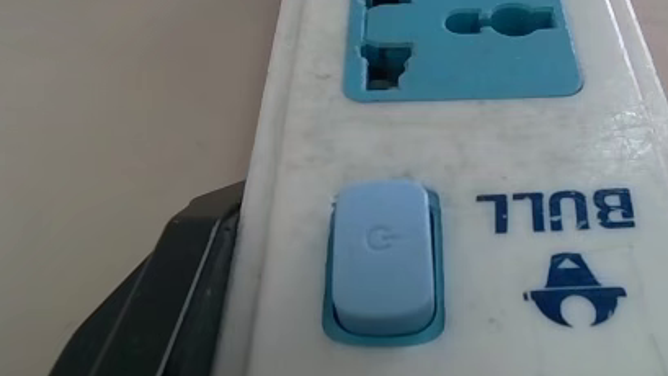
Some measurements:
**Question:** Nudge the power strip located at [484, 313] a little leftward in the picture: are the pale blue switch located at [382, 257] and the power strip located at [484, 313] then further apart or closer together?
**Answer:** closer together

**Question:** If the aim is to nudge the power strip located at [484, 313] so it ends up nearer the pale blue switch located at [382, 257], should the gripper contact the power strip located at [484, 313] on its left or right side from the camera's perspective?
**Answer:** right

